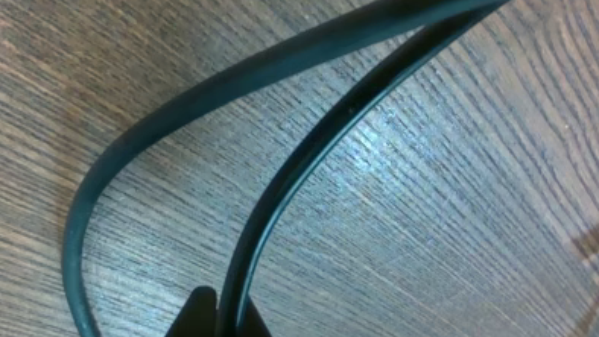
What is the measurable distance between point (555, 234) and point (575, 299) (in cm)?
5.0

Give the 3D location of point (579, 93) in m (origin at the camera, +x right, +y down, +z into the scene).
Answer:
(0.071, -0.020, 0.137)

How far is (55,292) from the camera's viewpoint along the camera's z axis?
0.348 ft

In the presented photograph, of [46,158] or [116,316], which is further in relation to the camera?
[116,316]

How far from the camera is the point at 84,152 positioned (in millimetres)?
90

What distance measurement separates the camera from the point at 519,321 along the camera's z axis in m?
0.201

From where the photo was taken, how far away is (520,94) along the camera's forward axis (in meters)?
0.129

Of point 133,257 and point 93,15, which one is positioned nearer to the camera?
point 93,15

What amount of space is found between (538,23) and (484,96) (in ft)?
0.064

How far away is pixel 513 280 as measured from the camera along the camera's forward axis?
0.181m

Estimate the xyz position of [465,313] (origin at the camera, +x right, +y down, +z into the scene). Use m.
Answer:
(0.056, 0.050, 0.183)

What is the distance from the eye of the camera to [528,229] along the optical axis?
0.546ft

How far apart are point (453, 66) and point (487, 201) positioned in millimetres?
50

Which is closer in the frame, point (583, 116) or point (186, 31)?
point (186, 31)

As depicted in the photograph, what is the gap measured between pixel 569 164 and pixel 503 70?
0.049 metres

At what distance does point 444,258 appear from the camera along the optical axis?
0.157 metres

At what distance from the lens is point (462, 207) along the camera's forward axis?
146 millimetres

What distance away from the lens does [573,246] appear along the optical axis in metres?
0.184

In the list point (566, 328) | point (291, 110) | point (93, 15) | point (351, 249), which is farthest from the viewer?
point (566, 328)

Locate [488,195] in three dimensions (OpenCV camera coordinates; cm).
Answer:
(5.2, 0.7, 14.8)

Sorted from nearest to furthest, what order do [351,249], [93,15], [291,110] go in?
[93,15] → [291,110] → [351,249]
